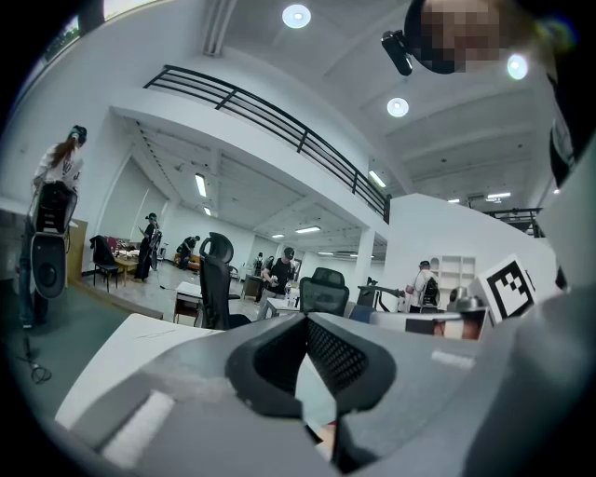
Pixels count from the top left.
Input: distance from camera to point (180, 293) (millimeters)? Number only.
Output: 1237
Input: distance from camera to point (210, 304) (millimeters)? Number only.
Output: 846
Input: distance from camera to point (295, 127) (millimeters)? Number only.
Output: 2224
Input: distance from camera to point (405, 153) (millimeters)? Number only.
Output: 3770
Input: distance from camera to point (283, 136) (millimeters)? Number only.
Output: 2082
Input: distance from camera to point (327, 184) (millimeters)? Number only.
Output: 2353
